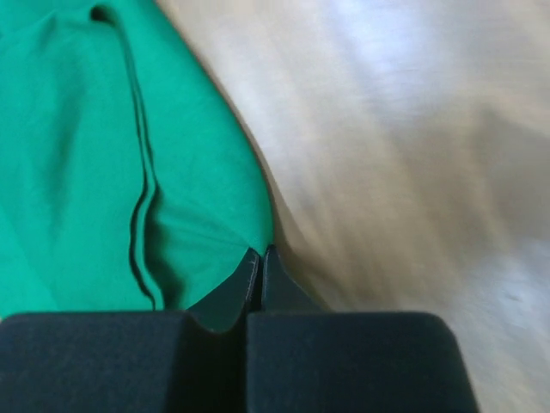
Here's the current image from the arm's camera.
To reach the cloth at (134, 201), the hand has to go left.
